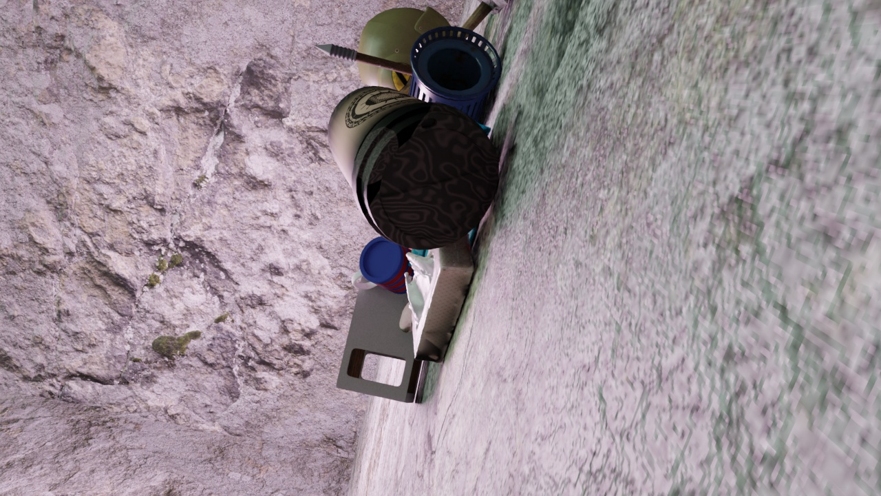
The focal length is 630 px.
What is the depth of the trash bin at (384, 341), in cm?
108.1
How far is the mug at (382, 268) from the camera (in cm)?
100.2
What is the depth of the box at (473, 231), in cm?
90.6
